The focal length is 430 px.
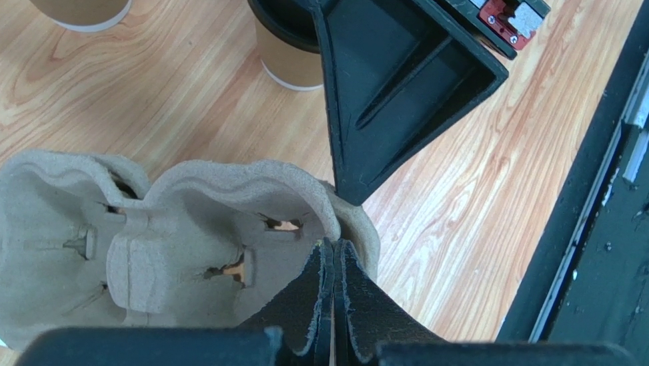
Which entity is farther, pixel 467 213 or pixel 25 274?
pixel 467 213

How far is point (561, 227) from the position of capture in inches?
14.10

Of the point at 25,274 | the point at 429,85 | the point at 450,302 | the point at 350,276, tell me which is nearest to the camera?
the point at 350,276

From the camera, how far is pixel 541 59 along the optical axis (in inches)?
15.20

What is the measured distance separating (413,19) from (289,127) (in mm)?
188

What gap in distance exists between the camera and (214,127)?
12.28 inches

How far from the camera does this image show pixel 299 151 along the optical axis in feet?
1.052

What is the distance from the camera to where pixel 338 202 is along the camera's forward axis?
15.5 cm

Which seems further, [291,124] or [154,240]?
[291,124]

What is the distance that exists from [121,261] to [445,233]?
231 mm

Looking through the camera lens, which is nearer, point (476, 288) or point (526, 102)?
point (476, 288)

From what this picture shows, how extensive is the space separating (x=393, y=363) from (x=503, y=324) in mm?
339

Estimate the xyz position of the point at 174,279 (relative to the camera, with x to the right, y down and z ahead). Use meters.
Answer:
(-0.066, 0.043, 0.191)

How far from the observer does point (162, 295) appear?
0.190m

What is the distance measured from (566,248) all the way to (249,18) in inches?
12.50

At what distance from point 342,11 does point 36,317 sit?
7.73 inches

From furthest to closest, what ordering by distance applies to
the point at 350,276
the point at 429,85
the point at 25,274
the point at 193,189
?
1. the point at 25,274
2. the point at 193,189
3. the point at 429,85
4. the point at 350,276

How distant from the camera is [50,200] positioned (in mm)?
202

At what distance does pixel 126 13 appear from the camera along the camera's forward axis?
314 mm

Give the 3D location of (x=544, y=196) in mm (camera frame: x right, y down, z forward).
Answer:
(185, 11, 357)

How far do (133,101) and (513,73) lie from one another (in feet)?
1.011

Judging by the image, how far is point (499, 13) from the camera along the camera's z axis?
0.133 metres

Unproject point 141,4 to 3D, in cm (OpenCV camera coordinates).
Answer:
(-13.2, -12.9, 32.0)
